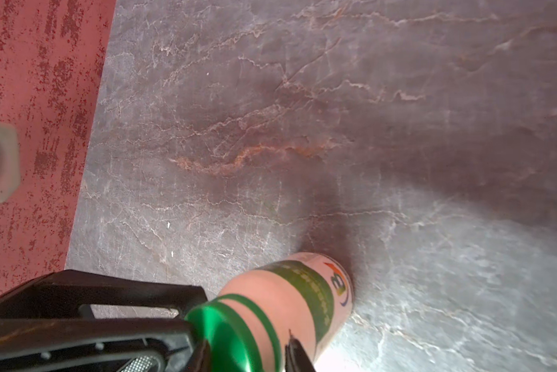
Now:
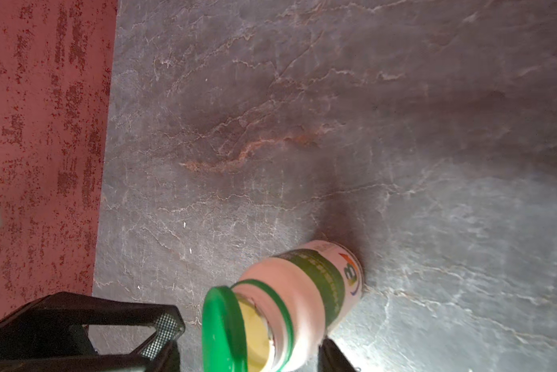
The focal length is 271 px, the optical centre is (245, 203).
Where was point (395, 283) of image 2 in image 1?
[392, 320]
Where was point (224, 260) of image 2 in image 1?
[208, 269]
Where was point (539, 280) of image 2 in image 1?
[552, 338]
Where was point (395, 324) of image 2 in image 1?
[388, 364]
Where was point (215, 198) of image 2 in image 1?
[204, 201]
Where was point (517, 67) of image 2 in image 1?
[550, 105]
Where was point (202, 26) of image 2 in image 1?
[209, 16]
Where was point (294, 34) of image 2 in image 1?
[309, 38]
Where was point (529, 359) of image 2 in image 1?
out of view
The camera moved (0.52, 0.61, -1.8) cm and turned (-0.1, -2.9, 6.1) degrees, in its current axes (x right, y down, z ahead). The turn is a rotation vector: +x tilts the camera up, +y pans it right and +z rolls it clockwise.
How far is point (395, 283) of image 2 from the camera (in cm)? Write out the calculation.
Match in image 1: (392, 320)
Lens distortion: small, but non-square pixels can throw off triangulation
Depth by eye ≈ 17.3 cm
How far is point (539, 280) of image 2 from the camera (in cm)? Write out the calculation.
Match in image 1: (552, 338)
Lens distortion: small, but non-square pixels can throw off triangulation
Depth by eye ≈ 13.1 cm
